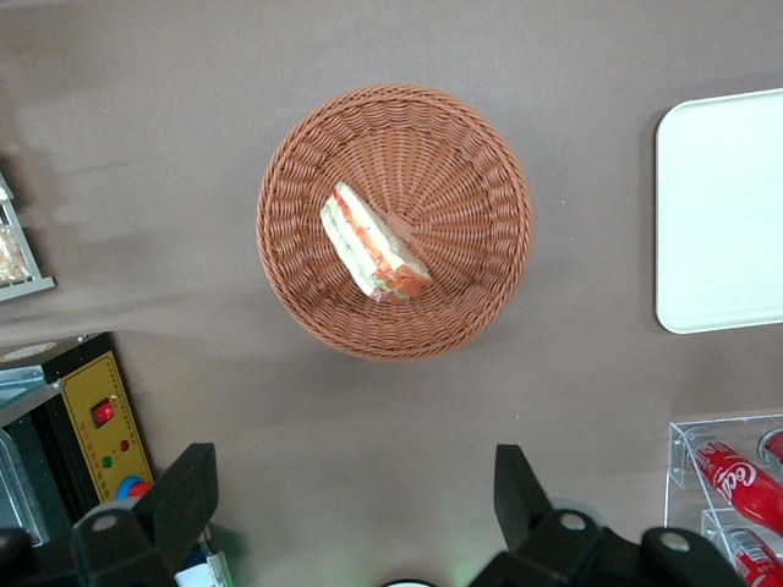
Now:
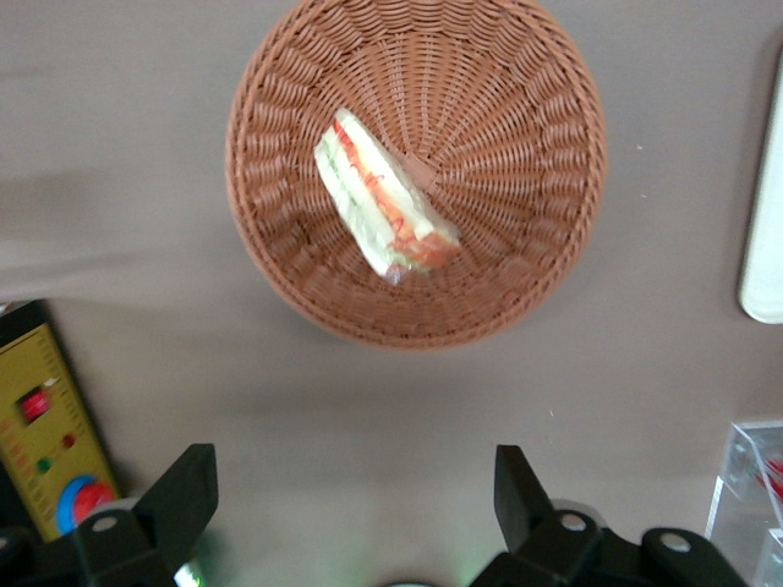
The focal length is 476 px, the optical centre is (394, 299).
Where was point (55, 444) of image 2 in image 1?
[115, 446]
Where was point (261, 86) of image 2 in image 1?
[282, 169]
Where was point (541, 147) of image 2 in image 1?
[488, 204]
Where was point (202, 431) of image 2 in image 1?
[230, 440]
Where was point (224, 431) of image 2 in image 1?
[249, 440]
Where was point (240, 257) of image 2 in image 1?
[264, 294]
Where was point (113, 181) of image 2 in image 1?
[170, 239]
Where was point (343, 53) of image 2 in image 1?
[340, 143]
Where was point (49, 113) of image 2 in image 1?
[127, 192]
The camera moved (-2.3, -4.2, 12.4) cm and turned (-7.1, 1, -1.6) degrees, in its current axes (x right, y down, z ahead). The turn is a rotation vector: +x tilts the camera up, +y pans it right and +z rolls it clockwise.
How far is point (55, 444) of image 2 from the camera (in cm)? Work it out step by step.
Match in image 1: (115, 446)
Lens distortion: small
Corrected for the turn = (115, 446) rotated by (7.1, -1, 1.6) degrees = (109, 377)
Parallax in y = 377 - 444 = -67 px
Pixels from centre = 377 - 299 = 78 px
Depth = (focal length * move down - pixels from centre * move ahead) / parallax = (476 * (-4.2) - 78 * 12.4) / (-67) = (-1999.2 - 967.2) / (-67) = -2966.4 / (-67) = 44.3 cm
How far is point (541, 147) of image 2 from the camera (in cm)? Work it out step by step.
Match in image 1: (488, 204)
Lens distortion: small
Corrected for the turn = (488, 204) rotated by (7.1, -1, 1.6) degrees = (486, 144)
Parallax in x = 486 - 541 = -55 px
Pixels from centre = 486 - 394 = 92 px
Depth = (focal length * move right - pixels from centre * move ahead) / parallax = (476 * (-2.3) - 92 * 12.4) / (-55) = (-1094.8 - 1140.8) / (-55) = -2235.6 / (-55) = 40.6 cm
